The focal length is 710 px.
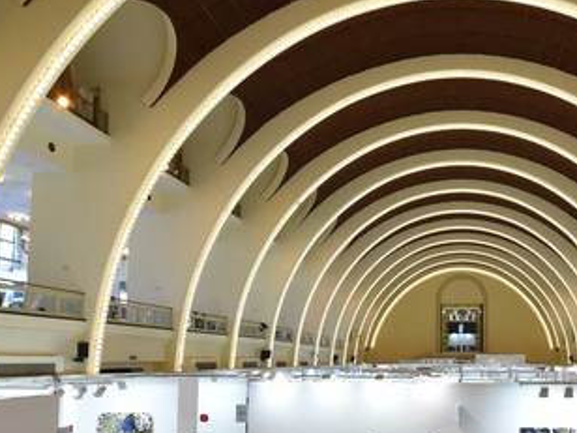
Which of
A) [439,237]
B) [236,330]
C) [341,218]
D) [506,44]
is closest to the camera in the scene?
[506,44]

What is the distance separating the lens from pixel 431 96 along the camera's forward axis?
29384mm

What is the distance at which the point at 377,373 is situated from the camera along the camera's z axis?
1547cm

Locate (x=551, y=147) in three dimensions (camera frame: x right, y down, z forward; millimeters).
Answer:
(10739, -2874, 27878)

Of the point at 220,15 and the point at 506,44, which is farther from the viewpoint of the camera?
the point at 506,44

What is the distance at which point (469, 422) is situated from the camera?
13.4m

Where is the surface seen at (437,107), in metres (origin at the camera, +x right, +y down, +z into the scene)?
(6.45, -4.54, 30.27)

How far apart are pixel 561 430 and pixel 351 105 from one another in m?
18.5

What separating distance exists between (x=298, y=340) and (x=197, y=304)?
11.2 m

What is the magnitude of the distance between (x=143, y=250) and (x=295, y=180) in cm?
715

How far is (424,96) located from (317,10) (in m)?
10.7

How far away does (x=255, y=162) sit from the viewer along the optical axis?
24.5 m

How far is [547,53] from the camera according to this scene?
2355cm

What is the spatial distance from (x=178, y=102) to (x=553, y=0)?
33.2 feet

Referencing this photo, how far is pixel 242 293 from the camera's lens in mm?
28759

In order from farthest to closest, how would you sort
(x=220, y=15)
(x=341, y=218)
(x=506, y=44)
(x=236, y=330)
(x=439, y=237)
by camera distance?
(x=439, y=237), (x=341, y=218), (x=236, y=330), (x=506, y=44), (x=220, y=15)

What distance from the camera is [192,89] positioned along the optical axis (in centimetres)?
2003

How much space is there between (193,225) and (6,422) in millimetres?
15184

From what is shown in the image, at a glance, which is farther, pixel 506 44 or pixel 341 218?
pixel 341 218

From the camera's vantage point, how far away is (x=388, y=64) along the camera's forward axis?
83.6ft

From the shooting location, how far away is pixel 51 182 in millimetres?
21414

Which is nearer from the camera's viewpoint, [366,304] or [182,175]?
[182,175]

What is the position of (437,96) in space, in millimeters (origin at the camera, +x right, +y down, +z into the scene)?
(6271, -4869, 29472)
